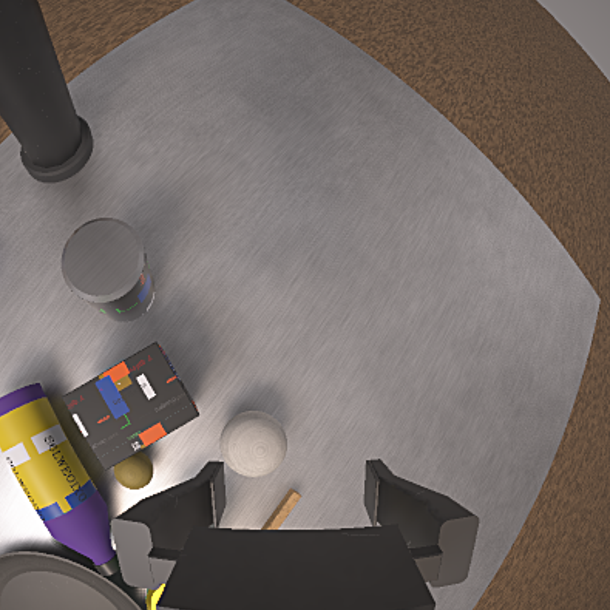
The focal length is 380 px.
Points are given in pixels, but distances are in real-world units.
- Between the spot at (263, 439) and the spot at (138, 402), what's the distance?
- 114 mm
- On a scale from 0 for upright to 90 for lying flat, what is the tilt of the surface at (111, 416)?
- 90 degrees
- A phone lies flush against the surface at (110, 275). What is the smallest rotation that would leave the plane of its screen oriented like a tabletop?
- 0 degrees
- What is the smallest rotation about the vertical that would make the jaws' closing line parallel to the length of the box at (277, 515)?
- 54 degrees
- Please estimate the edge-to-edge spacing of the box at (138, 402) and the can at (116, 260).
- 38 mm
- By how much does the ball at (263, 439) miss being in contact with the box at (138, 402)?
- 32 mm
